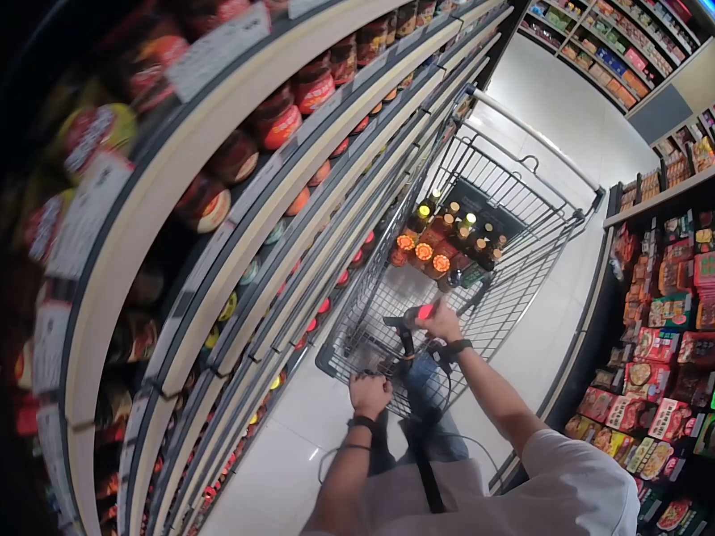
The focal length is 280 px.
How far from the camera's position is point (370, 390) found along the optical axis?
1.972 feet

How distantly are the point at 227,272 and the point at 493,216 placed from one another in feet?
2.524

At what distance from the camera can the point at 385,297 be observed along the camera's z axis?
3.200 feet

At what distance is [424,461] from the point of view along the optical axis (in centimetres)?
44.0

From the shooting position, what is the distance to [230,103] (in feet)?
0.506

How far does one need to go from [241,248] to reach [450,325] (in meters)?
0.494

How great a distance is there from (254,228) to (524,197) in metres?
0.705

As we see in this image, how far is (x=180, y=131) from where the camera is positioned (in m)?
0.143

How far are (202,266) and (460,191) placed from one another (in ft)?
2.456

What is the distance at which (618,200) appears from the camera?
4.799 feet

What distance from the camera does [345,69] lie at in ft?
1.031

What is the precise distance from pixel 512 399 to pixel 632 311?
1550mm

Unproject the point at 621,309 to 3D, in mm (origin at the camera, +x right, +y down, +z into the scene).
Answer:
(1849, 301, 1251)

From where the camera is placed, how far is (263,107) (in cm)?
25.3

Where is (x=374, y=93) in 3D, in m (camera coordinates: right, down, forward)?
(0.020, -0.263, 0.355)

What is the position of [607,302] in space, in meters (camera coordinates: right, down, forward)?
(1.715, 0.248, 1.311)

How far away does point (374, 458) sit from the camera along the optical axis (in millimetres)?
765
